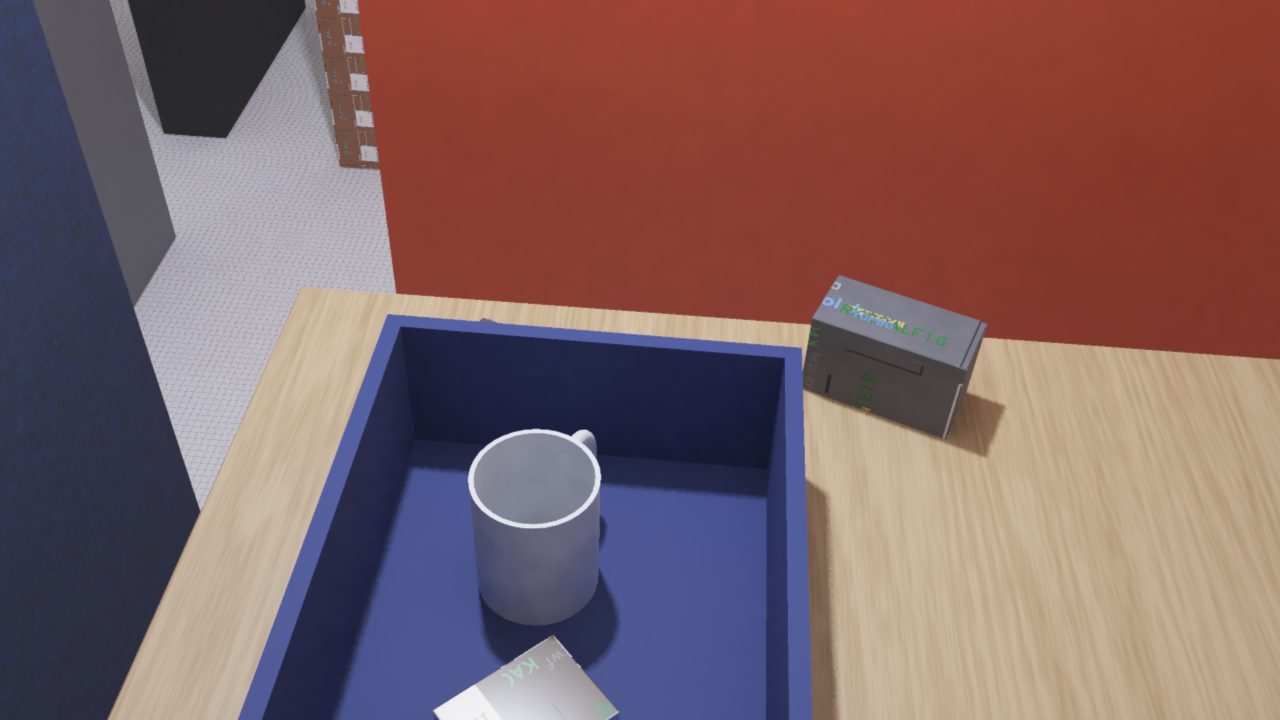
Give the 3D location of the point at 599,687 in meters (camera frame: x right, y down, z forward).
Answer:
(-0.026, 0.213, 0.775)

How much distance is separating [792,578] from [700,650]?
0.13m

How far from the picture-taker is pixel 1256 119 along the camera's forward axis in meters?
1.23

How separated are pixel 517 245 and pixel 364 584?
0.67m

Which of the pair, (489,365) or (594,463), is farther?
(489,365)

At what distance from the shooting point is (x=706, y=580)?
842mm

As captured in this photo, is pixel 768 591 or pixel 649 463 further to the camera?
pixel 649 463

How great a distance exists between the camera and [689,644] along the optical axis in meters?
0.80

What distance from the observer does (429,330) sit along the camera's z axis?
853 millimetres

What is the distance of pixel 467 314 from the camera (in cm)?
104.8

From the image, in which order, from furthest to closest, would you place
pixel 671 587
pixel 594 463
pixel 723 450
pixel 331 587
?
1. pixel 723 450
2. pixel 671 587
3. pixel 594 463
4. pixel 331 587

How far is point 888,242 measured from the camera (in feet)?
4.49

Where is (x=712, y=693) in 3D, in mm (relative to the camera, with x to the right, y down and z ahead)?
(47, 217, 775)

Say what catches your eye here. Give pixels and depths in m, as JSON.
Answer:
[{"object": "mug", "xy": [536, 555], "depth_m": 0.757}]

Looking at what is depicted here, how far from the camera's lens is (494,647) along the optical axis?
0.80m

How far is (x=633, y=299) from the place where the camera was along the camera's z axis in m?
1.45

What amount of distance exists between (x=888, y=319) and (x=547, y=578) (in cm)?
35.4

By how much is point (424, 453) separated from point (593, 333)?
6.88 inches
